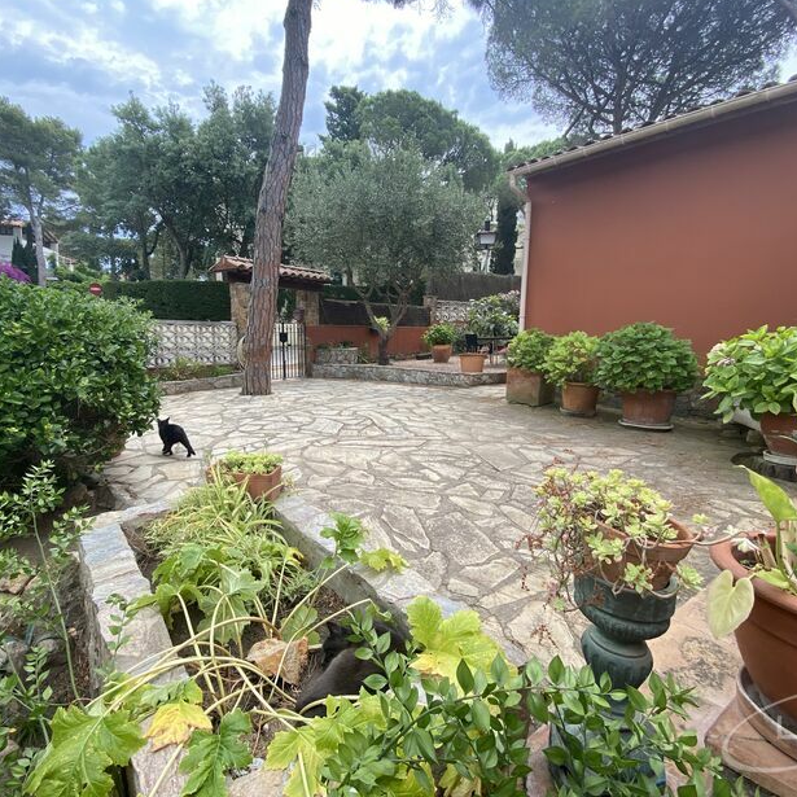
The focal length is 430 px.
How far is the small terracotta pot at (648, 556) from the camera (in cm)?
85.6
